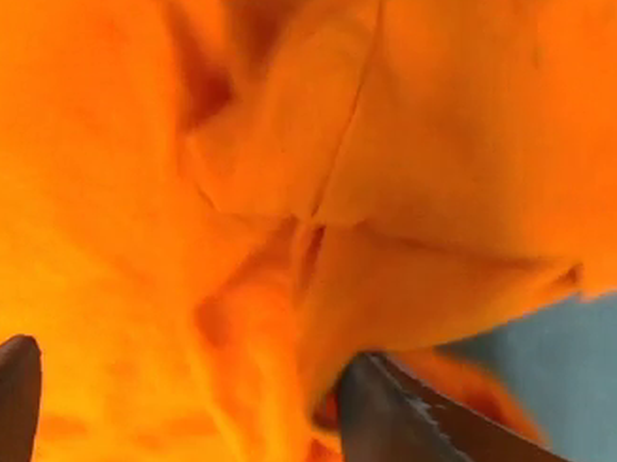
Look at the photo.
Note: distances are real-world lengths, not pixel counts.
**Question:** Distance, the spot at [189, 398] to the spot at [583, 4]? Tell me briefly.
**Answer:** That's roughly 14.8 centimeters.

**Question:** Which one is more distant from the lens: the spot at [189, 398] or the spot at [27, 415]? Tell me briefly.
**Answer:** The farther one is the spot at [189, 398].

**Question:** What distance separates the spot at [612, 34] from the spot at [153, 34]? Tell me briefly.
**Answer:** My estimate is 10.2 centimeters.

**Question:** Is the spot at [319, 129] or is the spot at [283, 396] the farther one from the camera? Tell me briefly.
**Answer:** My answer is the spot at [283, 396].

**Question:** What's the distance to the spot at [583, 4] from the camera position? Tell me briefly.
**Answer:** The camera is 15.5 centimeters from the spot at [583, 4].

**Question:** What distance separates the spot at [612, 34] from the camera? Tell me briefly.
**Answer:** I'd say 15.7 centimeters.

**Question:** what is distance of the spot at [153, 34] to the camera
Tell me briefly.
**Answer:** About 18.1 centimeters from the camera.

